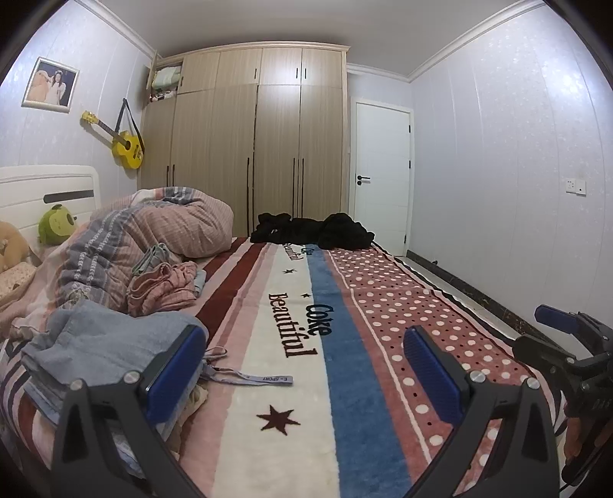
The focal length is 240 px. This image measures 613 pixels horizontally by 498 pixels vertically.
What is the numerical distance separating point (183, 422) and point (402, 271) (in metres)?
0.833

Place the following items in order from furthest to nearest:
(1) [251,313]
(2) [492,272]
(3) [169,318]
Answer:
(2) [492,272] → (1) [251,313] → (3) [169,318]

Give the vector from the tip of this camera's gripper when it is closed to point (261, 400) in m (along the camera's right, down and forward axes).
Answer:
(-0.061, 0.166, 0.154)

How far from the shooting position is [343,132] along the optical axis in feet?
6.588

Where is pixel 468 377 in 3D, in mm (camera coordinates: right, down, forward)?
(63, 46, 65)

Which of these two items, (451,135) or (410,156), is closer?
(451,135)

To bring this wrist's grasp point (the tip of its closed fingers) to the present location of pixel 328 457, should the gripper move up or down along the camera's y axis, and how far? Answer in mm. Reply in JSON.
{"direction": "down", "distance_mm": 194}

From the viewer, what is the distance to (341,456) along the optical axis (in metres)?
0.196

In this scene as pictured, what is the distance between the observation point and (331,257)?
1.014m

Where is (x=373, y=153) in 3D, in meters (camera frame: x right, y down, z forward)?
(0.851, -1.294, 2.628)

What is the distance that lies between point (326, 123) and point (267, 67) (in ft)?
2.855

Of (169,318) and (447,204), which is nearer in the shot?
(169,318)

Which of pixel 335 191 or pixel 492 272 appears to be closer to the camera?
pixel 492 272

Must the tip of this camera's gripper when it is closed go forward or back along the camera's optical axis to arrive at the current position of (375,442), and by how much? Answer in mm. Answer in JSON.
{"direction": "forward", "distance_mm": 80}

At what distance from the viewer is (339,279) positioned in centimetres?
75.0

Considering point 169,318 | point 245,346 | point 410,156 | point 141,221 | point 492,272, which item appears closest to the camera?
point 169,318

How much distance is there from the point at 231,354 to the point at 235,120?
2.161 m

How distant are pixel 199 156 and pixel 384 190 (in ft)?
7.147

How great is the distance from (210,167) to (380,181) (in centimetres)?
199.4

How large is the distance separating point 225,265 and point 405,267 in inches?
28.54

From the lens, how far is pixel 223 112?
1.840 m

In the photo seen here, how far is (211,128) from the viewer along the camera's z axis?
1.873 m

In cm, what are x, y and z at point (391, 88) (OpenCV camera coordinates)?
(115.6, -225.3, 236.7)

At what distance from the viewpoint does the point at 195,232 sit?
33.95 inches

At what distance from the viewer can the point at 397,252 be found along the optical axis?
3.038m

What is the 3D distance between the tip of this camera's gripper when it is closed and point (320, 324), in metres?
0.384

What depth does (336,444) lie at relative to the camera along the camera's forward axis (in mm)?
214
